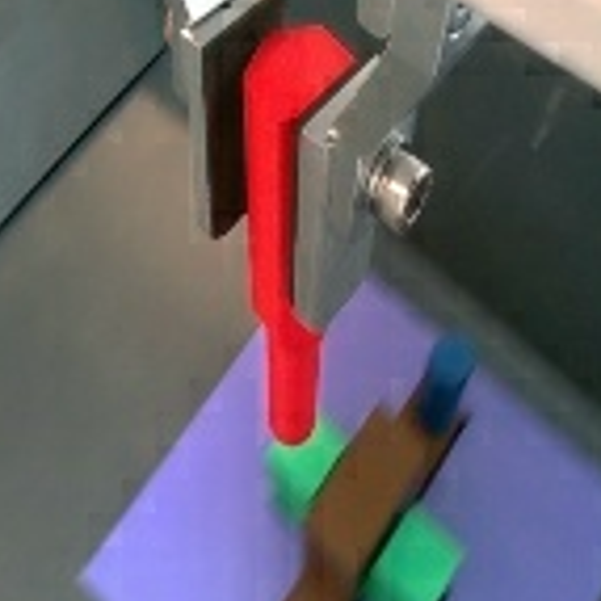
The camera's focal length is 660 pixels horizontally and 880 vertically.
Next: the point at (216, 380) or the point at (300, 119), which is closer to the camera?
The point at (300, 119) is nearer the lens.
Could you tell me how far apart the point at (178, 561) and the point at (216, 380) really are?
Just about 12.7cm.
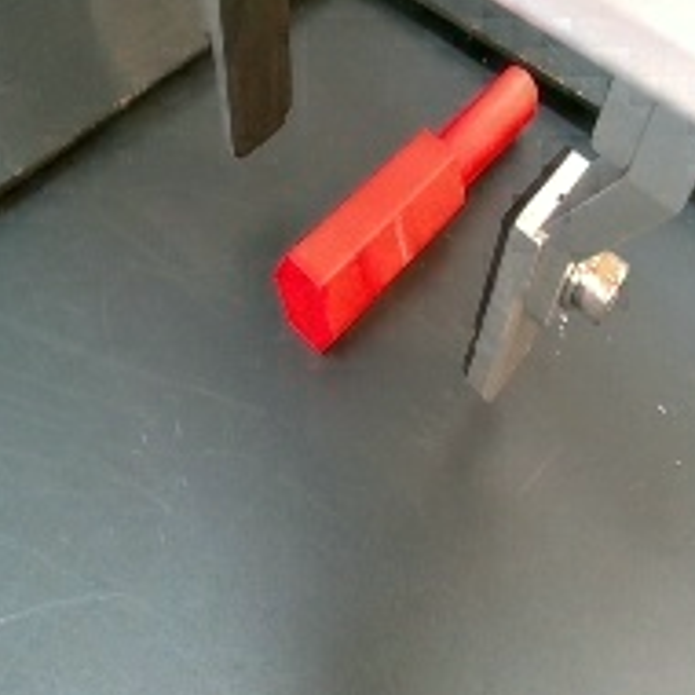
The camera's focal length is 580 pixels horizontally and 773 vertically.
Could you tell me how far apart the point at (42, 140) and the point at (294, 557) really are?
Just about 12.6cm.
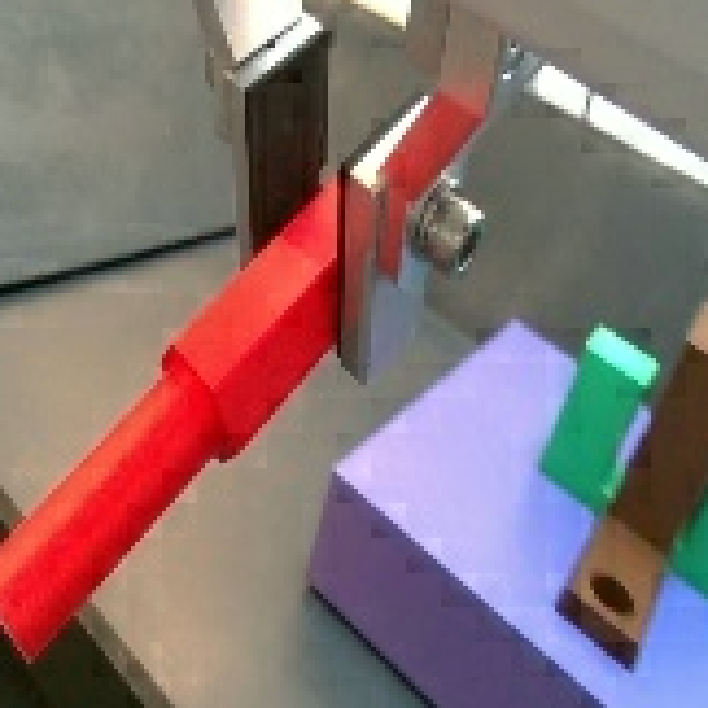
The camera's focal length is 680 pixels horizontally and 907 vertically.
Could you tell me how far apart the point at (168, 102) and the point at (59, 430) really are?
Just about 27.6cm.
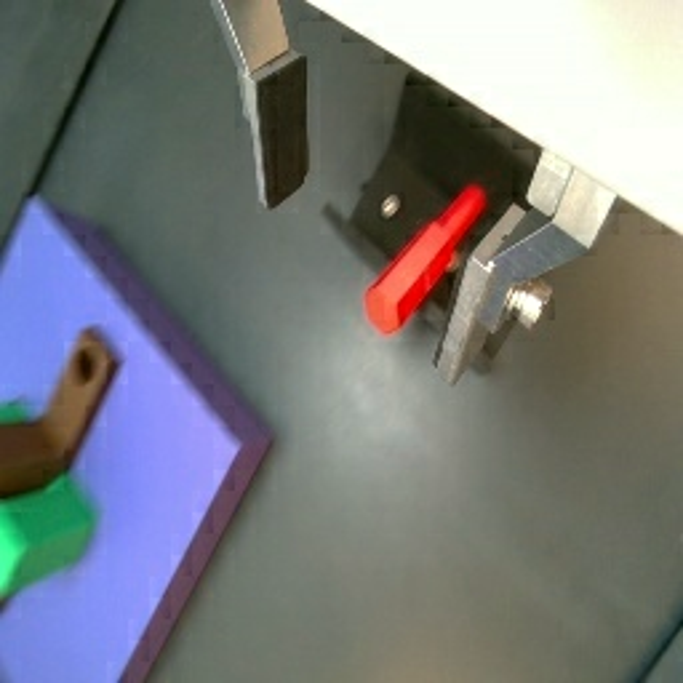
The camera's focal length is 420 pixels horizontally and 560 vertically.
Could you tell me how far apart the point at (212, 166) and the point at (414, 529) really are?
Just about 26.1cm.
